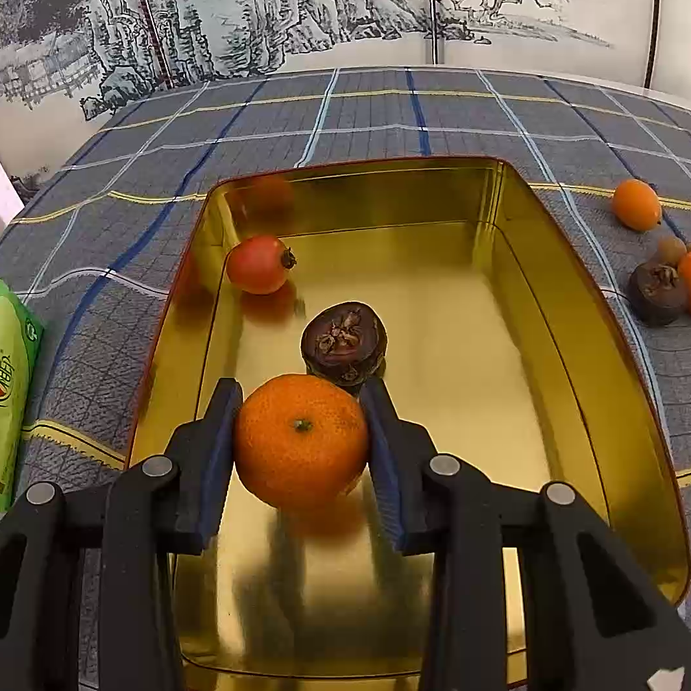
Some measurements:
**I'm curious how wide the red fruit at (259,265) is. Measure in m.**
~0.033 m

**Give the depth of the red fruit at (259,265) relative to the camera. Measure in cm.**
~20.5 cm

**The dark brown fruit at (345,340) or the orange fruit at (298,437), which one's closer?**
The orange fruit

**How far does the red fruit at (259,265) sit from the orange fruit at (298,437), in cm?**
~12.4 cm

